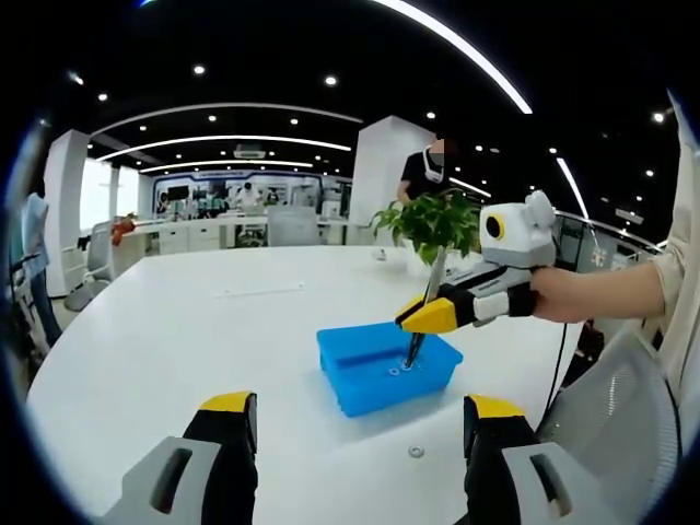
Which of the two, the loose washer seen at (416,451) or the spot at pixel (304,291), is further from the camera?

spot at pixel (304,291)

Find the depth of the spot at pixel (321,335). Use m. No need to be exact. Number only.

0.3

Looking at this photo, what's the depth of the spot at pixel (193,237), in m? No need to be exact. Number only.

1.9

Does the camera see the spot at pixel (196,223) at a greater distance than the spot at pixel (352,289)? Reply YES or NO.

YES

